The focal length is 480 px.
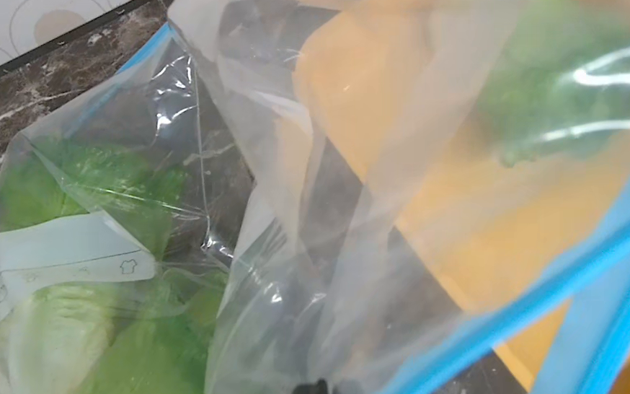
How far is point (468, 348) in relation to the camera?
66 mm

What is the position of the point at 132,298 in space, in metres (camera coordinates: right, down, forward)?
(-0.112, 0.056, 0.311)

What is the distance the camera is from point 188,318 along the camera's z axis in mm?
276

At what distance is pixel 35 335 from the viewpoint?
31.3cm

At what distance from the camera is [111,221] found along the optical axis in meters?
0.322

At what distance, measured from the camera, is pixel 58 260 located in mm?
314

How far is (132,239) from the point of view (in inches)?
12.60

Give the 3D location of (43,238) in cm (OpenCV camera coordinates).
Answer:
(-17.3, 2.3, 31.9)

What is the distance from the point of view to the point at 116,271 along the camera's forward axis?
31.3 cm

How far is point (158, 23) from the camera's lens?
508mm

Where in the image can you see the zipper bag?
[391,149]
